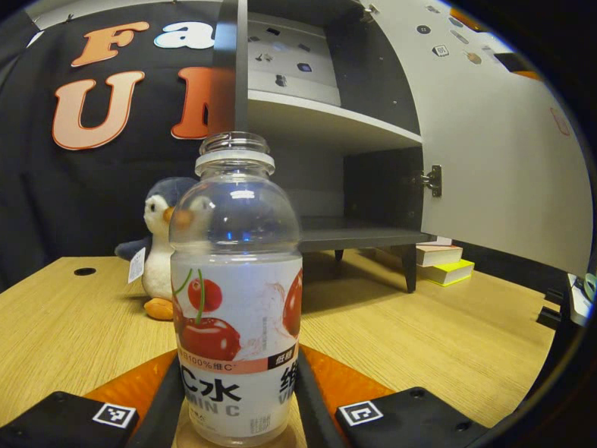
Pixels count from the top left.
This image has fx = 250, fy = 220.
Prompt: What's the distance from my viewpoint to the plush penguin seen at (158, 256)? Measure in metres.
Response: About 0.296 m.

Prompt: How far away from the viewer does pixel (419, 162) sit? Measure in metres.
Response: About 0.418 m.

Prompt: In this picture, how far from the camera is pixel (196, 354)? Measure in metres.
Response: About 0.084 m.

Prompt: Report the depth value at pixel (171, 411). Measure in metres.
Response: About 0.068 m.

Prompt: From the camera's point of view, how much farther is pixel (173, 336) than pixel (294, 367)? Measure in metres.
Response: About 0.149 m.

